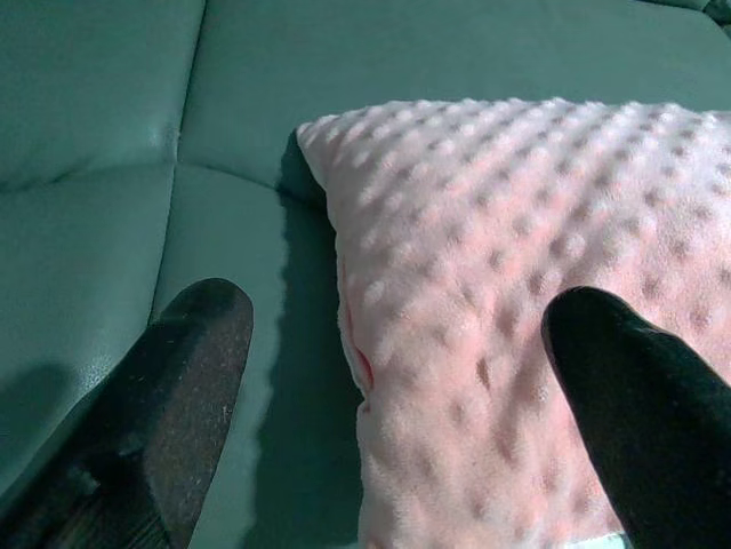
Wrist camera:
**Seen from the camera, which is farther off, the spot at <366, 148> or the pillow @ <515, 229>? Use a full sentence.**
Of the spot at <366, 148> and the pillow @ <515, 229>, the one with the larger depth is the spot at <366, 148>.

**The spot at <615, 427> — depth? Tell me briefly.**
The depth of the spot at <615, 427> is 8.2 centimeters.

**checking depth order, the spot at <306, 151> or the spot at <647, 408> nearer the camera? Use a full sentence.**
In this photo, of the spot at <306, 151> and the spot at <647, 408>, the one closer to the camera is the spot at <647, 408>.

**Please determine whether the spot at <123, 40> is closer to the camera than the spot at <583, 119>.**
No.

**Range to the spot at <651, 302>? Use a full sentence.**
From the lens, the spot at <651, 302> is about 17.0 centimeters away.

